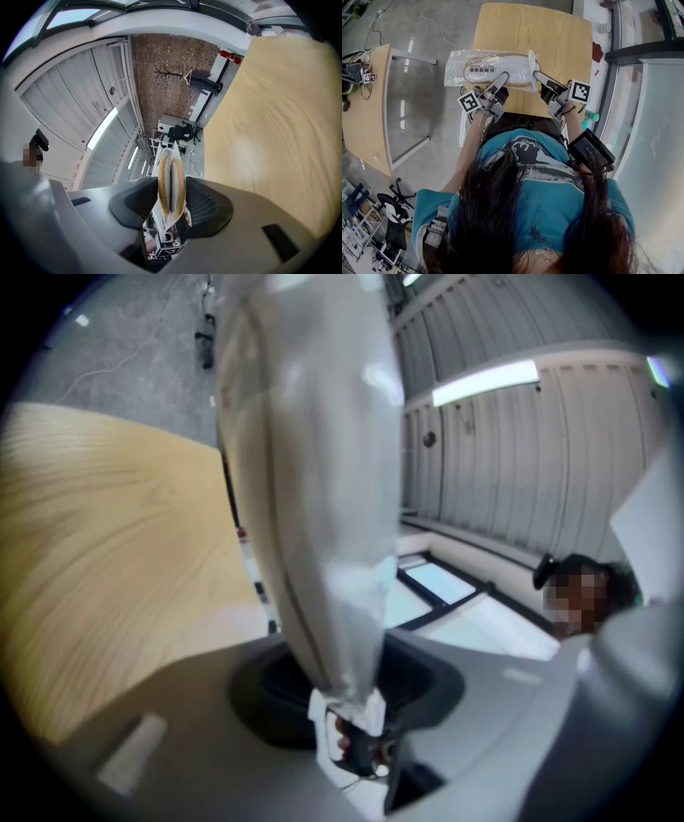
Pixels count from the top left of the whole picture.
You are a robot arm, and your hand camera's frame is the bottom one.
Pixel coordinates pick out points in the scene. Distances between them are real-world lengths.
| distance between the spot at pixel 411,622 and the spot at pixel 416,469 | 2.4 m |
| distance between the spot at pixel 492,549 and the spot at pixel 441,524 | 0.8 m |
| distance between the spot at pixel 211,551 and the spot at pixel 218,439 | 2.4 m |
| sensor-to-spot at pixel 441,524 distance | 2.0 m |
